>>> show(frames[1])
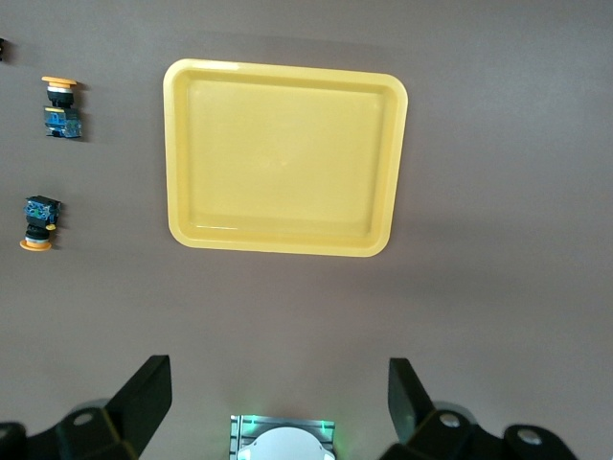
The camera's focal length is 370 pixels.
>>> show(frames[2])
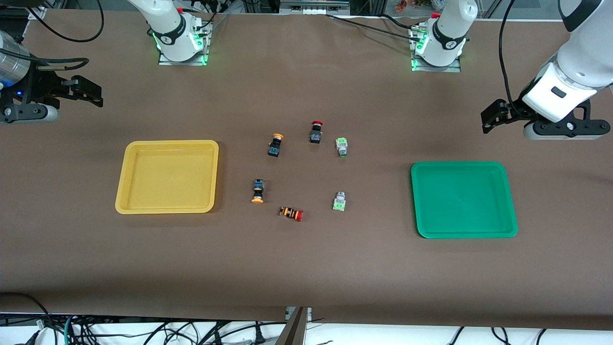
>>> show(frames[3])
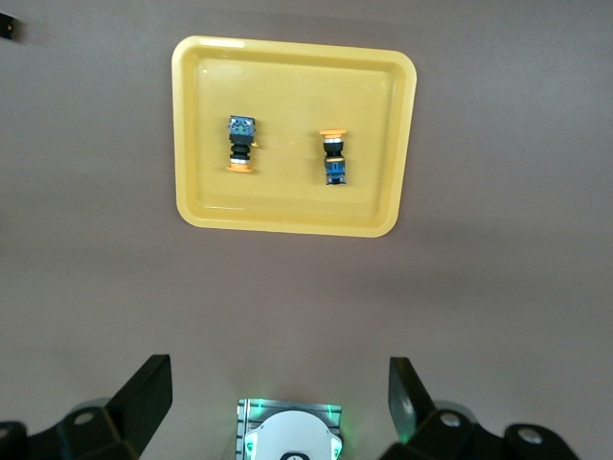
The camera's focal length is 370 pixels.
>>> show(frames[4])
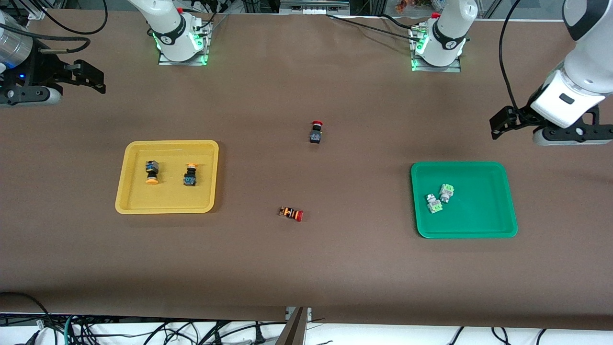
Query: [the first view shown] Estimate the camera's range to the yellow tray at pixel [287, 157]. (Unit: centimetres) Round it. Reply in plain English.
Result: The yellow tray at pixel [287, 157] lies at roughly 55 centimeters from the camera.
